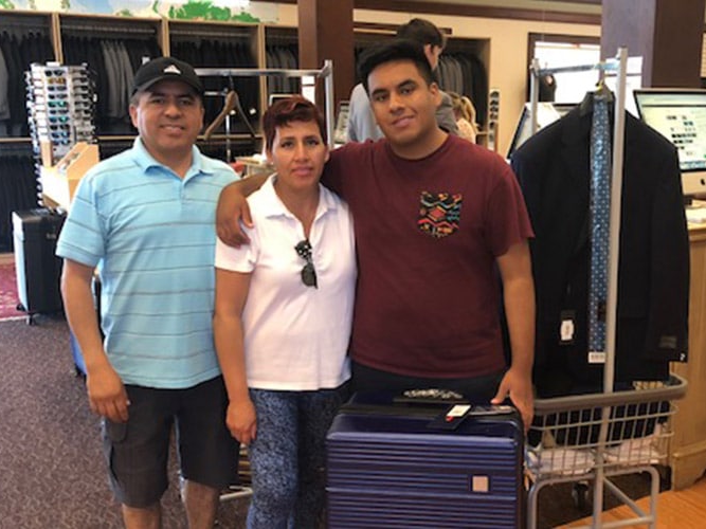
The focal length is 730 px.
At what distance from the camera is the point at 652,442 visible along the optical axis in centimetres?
211

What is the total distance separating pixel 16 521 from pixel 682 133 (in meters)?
2.90

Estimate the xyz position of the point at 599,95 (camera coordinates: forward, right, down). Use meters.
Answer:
(1.92, 0.64, -0.44)

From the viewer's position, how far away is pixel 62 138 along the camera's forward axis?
591 centimetres

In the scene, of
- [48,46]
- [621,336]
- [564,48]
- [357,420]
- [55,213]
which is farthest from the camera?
[564,48]

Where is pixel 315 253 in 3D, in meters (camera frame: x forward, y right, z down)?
(1.75, -0.09, -0.03)

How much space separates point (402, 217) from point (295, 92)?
6382 millimetres

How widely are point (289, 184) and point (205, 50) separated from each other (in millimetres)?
6201

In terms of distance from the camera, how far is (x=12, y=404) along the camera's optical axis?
12.1ft

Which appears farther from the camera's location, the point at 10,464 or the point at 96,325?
the point at 10,464

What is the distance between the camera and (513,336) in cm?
175

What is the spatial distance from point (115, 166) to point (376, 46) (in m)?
0.70

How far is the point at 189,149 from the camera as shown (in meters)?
1.87

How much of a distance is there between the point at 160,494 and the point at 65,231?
2.41 feet

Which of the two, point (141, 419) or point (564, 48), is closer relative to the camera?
point (141, 419)

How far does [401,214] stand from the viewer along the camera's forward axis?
1704mm

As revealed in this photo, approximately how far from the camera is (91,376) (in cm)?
179

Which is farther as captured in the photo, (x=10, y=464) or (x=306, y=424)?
(x=10, y=464)

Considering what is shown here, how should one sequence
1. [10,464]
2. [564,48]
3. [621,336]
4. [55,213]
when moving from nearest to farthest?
[621,336] < [10,464] < [55,213] < [564,48]

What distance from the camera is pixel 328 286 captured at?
1.75 metres

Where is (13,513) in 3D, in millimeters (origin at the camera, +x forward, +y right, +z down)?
(2664, -1239, 909)

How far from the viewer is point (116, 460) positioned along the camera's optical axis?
6.19 ft

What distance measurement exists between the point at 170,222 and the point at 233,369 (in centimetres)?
39
